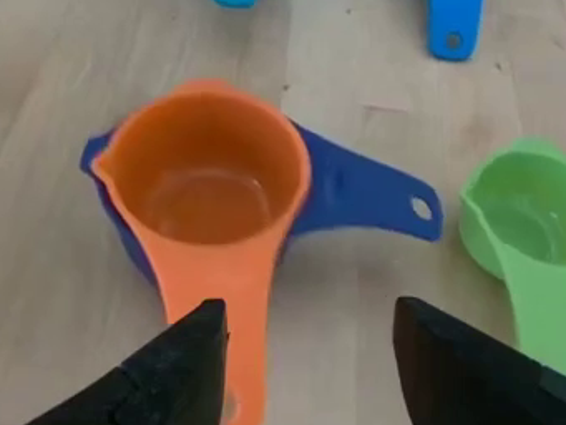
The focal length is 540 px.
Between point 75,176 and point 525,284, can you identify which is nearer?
point 525,284

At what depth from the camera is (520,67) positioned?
0.34 m

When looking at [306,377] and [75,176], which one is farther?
[75,176]

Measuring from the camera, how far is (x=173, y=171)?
24.2 cm

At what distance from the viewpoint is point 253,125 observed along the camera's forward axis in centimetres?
22.9

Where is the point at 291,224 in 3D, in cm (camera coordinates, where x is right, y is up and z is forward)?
(0.3, -0.5, 20.2)

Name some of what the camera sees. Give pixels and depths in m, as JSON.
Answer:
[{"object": "navy cup", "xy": [362, 190], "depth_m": 0.224}]

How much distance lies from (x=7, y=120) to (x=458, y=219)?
243 mm

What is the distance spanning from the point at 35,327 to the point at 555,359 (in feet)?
0.70

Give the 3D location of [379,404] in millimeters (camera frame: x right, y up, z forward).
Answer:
(40, -79, 223)

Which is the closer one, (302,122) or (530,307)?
(530,307)

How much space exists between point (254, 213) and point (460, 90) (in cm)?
16.5

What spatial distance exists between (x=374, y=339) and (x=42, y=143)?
19.4cm

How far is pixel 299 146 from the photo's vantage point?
0.21 metres

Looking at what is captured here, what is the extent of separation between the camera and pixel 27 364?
0.21 meters

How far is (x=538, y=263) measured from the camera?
0.23 m

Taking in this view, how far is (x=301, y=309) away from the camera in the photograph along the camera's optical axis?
242 mm

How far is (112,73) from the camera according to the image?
309 millimetres
